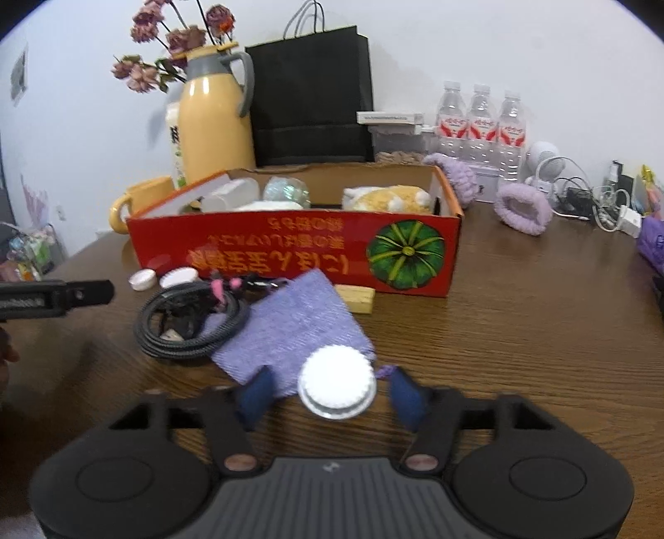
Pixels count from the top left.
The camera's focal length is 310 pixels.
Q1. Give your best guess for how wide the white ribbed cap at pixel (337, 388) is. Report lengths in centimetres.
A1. 4

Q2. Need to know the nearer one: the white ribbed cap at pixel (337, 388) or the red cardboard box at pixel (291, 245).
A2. white ribbed cap

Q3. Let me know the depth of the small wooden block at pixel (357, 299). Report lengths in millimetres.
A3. 229

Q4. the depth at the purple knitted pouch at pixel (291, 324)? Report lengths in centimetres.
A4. 20

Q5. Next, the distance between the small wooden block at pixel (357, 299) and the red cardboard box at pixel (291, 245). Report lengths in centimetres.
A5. 7

